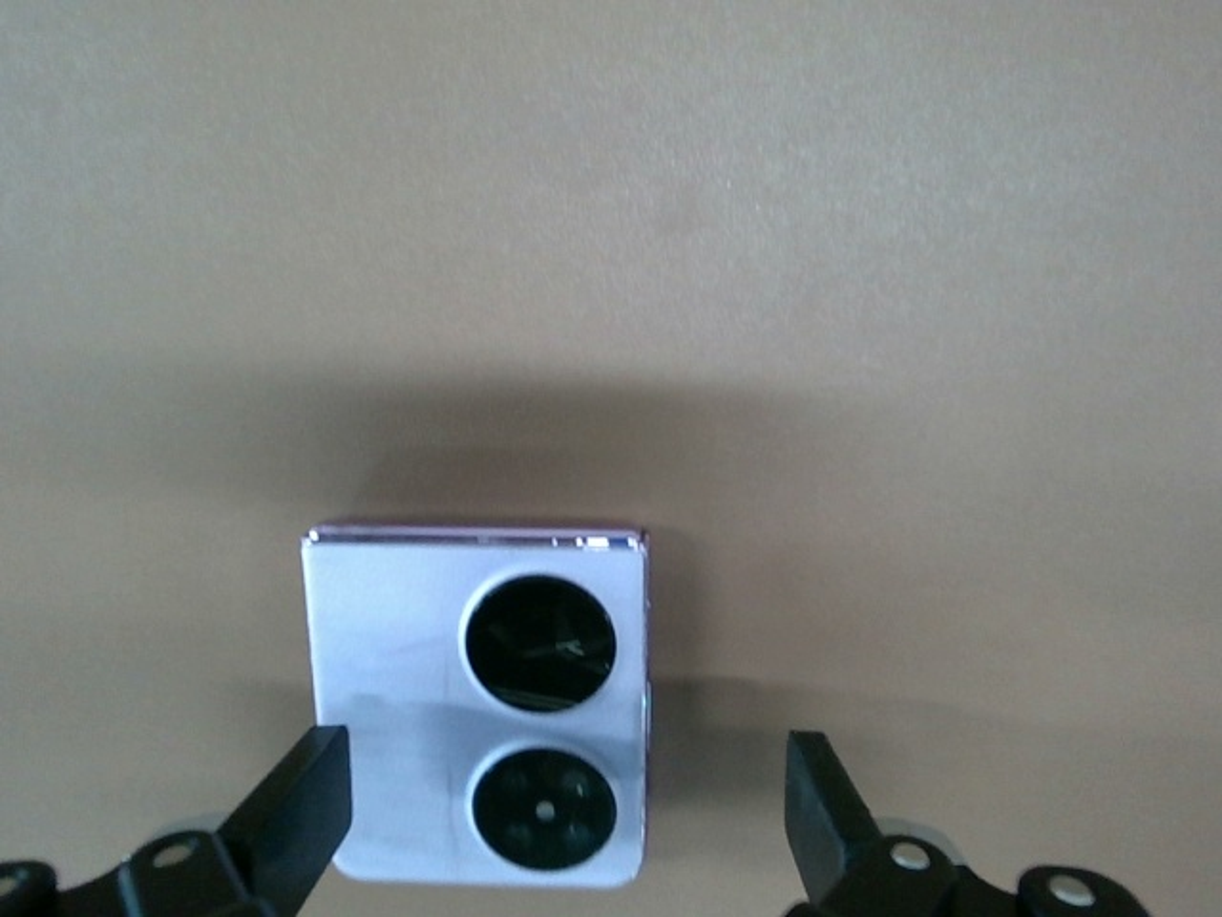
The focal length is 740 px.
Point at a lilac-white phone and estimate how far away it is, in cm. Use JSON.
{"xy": [390, 648], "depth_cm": 15.7}
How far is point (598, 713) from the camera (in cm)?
15.7
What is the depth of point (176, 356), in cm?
16.1
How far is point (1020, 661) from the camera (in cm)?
16.8
